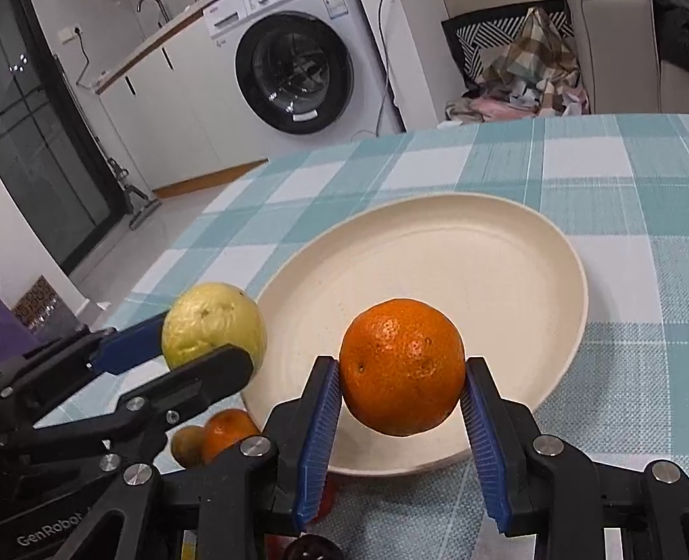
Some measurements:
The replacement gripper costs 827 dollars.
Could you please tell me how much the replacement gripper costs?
827 dollars
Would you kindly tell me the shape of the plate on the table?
Round
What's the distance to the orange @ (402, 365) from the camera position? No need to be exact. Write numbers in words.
One hundred three millimetres
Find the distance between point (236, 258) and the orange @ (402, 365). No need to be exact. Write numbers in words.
Three hundred five millimetres
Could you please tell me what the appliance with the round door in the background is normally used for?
Washing clothes
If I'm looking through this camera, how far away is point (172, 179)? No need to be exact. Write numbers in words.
Two thousand one hundred thirty-four millimetres
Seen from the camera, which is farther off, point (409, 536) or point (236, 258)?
Point (236, 258)
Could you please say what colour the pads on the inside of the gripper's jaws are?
The pads on the gripper's jaws are blue.
